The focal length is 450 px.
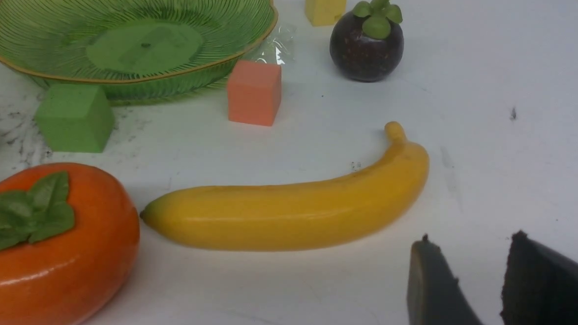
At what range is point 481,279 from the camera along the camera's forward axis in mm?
259

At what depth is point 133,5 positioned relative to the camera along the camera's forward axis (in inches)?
19.23

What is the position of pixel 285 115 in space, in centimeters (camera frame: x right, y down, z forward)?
(-0.3, -3.9, 36.9)

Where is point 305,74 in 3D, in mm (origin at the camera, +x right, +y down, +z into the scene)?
(16, -81, 414)

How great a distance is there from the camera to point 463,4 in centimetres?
53.0

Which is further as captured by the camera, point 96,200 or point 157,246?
point 157,246

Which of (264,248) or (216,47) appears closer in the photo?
(264,248)

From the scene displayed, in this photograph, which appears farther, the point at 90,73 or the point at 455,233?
the point at 90,73

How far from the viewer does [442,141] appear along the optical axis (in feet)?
1.145

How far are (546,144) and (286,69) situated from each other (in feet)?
0.752

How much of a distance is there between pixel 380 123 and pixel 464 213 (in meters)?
0.104

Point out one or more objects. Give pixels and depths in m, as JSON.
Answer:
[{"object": "mangosteen", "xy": [366, 45], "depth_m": 0.372}, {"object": "banana", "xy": [291, 212], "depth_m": 0.254}]

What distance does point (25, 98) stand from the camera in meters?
0.380

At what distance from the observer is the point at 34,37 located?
423 mm

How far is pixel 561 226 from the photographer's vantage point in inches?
11.35

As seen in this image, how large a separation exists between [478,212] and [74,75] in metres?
0.347

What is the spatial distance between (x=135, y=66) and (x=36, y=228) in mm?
246

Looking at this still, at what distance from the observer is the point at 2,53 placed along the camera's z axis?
0.374 metres
